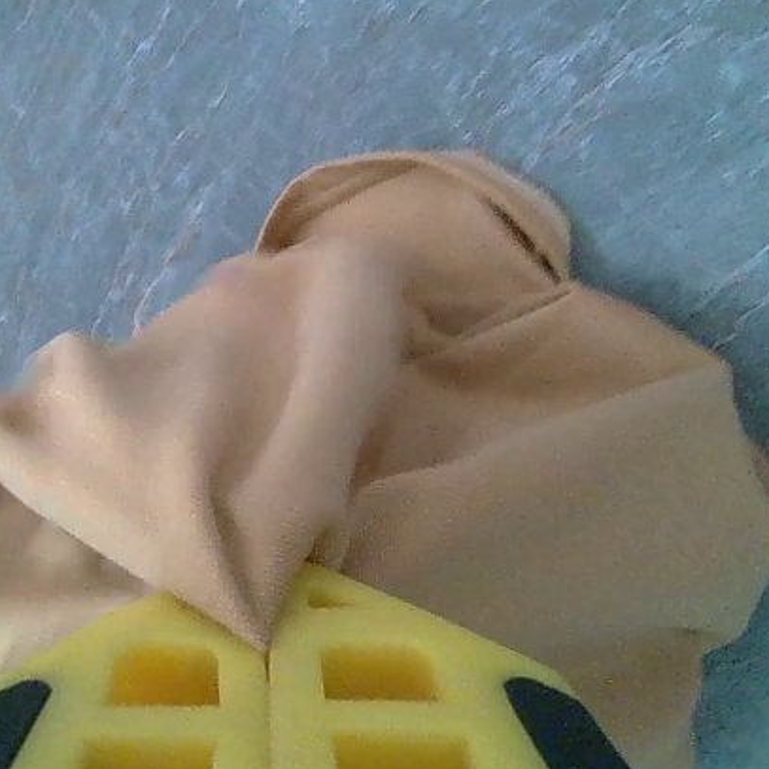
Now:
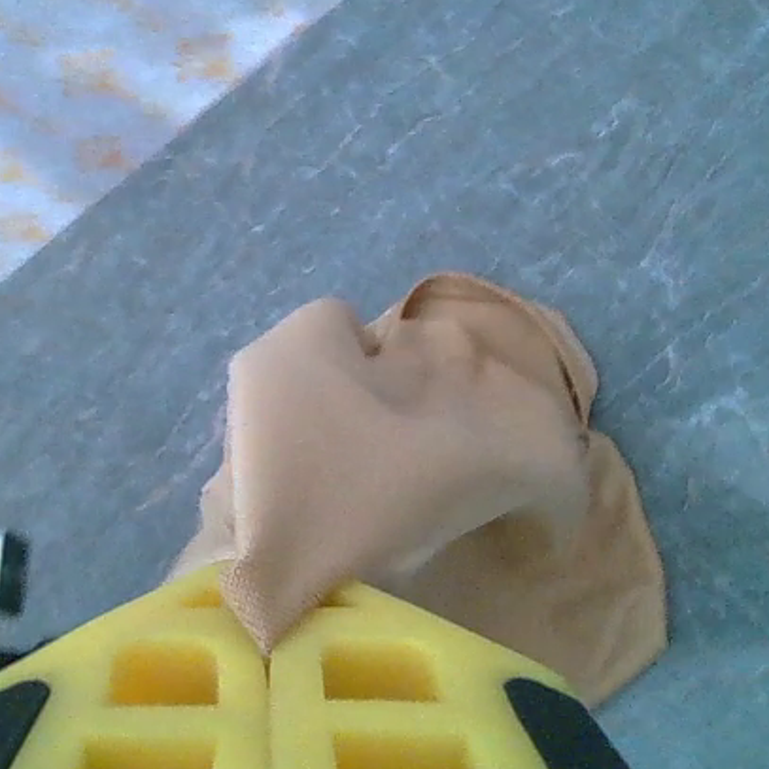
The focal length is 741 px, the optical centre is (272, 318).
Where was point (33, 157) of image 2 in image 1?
out of view
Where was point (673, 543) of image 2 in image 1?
out of view
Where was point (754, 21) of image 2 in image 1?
out of view
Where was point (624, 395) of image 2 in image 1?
[740, 286]
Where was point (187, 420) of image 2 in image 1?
[103, 327]
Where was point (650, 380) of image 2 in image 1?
out of view
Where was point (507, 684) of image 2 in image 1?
on the gripper
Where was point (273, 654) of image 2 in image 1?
on the gripper
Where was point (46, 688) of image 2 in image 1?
on the gripper
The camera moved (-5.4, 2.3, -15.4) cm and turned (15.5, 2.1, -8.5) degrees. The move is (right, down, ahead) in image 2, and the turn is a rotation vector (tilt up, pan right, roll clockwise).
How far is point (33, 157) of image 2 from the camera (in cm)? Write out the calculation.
Match in image 1: out of view, so can't triangulate
Depth ≈ 66.4 cm
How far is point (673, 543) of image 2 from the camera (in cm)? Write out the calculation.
Match in image 1: out of view, so can't triangulate
Depth ≈ 30.5 cm
